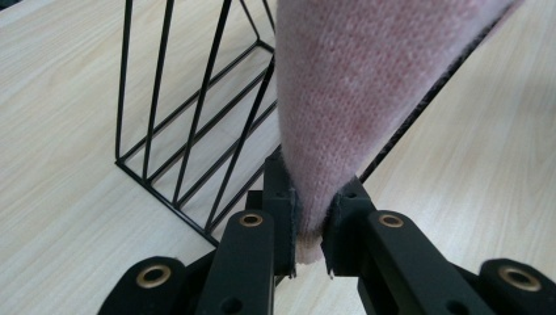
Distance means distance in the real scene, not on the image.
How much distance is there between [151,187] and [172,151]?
36 mm

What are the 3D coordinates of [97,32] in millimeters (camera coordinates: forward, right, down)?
(299, -191, -133)

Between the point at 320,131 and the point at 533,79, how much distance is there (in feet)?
1.351

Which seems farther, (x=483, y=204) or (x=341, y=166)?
(x=483, y=204)

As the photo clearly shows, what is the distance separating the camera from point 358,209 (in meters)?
0.079

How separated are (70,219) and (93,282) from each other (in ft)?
0.169

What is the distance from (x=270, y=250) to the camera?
0.061 m

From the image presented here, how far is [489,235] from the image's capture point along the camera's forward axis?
24.6 centimetres

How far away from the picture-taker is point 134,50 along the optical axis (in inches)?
11.54

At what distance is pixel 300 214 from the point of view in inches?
3.43

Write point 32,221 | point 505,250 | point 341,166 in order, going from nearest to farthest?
point 341,166 → point 32,221 → point 505,250

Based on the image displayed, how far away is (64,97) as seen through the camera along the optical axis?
0.259 metres

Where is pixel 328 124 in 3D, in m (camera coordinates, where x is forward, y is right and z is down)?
(0.068, 0.012, -0.008)

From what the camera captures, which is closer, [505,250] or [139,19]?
[505,250]

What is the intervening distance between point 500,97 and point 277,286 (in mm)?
321

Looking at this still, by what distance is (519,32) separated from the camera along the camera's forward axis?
0.378 m

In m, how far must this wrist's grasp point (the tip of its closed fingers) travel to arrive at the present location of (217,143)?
0.155

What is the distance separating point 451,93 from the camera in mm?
315

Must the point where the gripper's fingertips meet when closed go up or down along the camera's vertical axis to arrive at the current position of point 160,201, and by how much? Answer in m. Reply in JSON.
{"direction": "down", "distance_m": 0.027}

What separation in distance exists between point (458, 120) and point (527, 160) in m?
0.077

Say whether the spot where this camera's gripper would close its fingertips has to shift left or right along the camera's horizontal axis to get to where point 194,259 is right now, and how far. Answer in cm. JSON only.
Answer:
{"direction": "left", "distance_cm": 7.1}

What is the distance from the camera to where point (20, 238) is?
0.202 meters

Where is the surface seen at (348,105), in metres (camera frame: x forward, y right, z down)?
(0.064, 0.016, -0.012)

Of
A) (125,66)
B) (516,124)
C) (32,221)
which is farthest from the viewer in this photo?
(516,124)

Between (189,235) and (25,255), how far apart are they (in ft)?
0.365

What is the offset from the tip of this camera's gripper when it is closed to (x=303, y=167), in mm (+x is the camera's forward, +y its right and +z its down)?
(-35, -3, -5)
